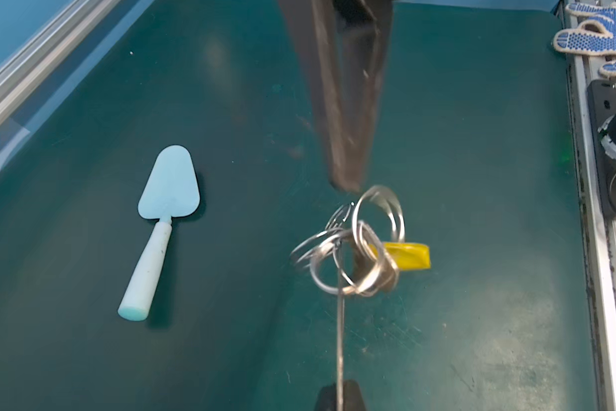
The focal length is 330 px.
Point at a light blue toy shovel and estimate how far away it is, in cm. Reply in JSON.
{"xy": [171, 193], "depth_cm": 39.5}
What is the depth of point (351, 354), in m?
0.308
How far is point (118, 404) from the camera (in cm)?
30.1
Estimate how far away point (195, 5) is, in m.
0.612
